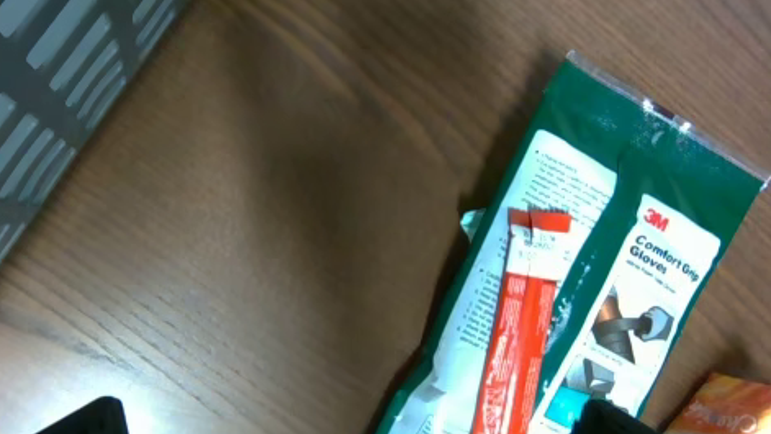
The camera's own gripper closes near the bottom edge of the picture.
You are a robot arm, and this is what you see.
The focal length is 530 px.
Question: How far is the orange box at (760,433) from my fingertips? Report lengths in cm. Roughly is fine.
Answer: 30cm

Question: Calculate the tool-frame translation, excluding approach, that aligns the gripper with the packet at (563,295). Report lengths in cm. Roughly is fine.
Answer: Right by 11cm, down by 7cm

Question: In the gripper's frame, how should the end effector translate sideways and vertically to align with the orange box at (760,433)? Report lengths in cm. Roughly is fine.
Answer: Right by 22cm, down by 14cm

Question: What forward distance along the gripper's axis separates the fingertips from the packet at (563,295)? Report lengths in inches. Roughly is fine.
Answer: 6in

